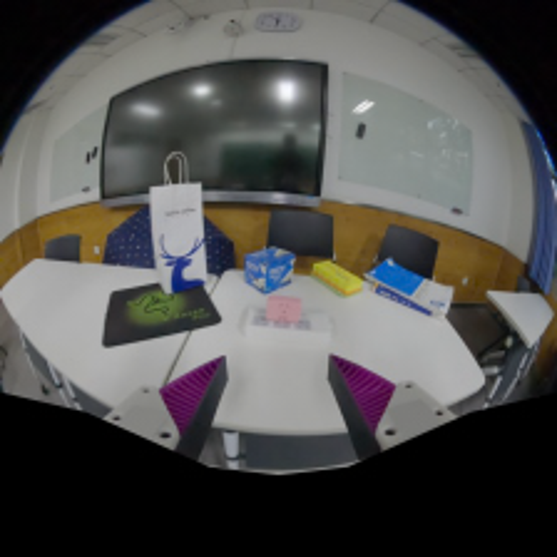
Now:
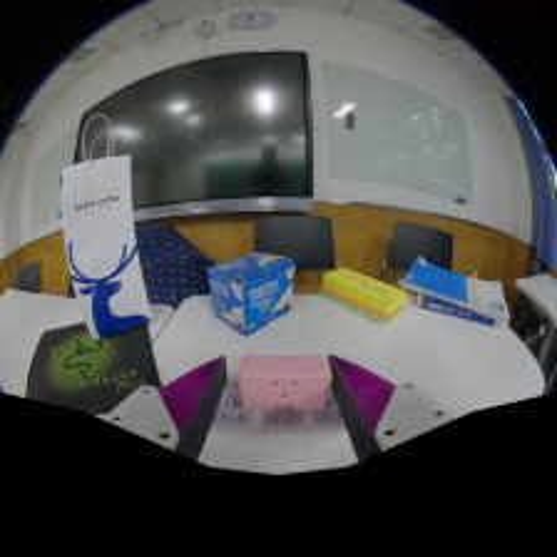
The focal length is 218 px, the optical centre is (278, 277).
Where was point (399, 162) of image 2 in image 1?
[401, 171]
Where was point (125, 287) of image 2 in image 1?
[194, 262]
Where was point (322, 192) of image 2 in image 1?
[328, 192]
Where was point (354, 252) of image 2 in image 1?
[351, 245]
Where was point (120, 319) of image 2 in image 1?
[187, 281]
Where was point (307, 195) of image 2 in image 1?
[315, 193]
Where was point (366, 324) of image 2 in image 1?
[334, 296]
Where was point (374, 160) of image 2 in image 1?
[378, 167]
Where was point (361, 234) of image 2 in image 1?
[360, 231]
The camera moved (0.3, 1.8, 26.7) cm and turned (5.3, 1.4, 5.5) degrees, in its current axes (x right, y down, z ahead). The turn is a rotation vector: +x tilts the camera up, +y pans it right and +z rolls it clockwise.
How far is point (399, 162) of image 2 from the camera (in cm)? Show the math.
In image 1: (401, 171)
Lens distortion: too large to triangulate
Depth ~ 121.0 cm
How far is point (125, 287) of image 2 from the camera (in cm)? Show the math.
In image 1: (194, 262)
Lens distortion: too large to triangulate
Depth ~ 28.4 cm
